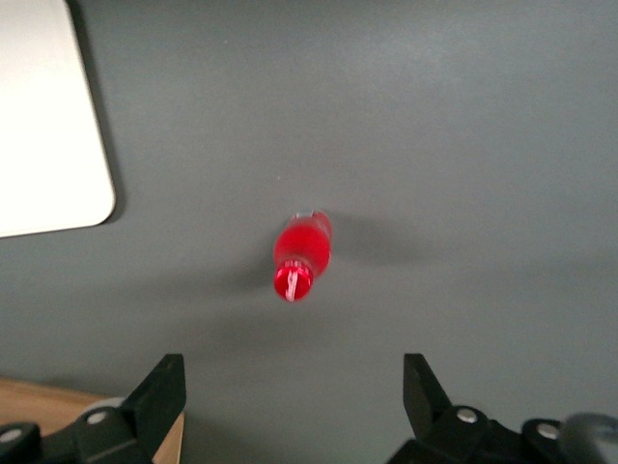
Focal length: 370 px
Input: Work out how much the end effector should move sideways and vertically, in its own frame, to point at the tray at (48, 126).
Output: Left 28.7 centimeters, up 13.8 centimeters.
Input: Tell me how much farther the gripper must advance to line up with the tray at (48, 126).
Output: 27.4 centimeters.
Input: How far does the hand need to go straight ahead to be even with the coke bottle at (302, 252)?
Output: 13.9 centimeters.
